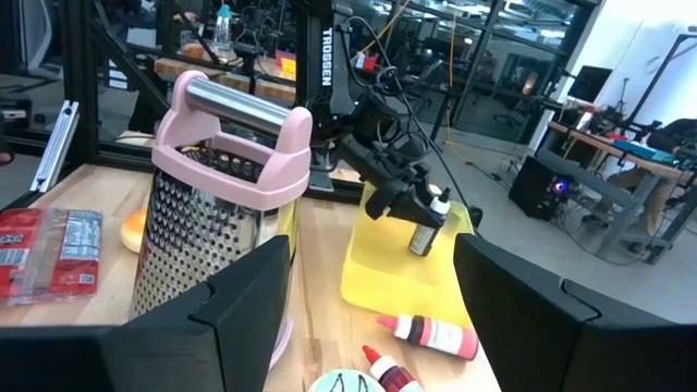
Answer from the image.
tool tip to the yellow bin at [398, 282], distance please
No need to be exact.

13 in

In this picture, the bottle at [429, 332] is left of the gripper or right?

Right

how far in front of the tool tip is the bottle at [429, 332], along the approach
No need to be exact.

9 in

